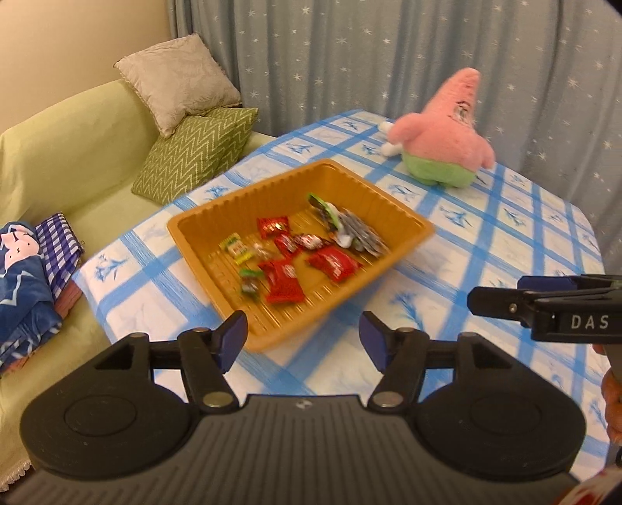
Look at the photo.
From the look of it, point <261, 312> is 326 mm from the camera.
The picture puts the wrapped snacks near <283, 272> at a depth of 338 mm.
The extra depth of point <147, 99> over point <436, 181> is 384 mm.
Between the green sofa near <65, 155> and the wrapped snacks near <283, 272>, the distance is 1053 mm.
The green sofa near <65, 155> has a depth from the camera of 782 mm.
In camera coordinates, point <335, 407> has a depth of 58 mm.
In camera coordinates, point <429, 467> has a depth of 38 mm.
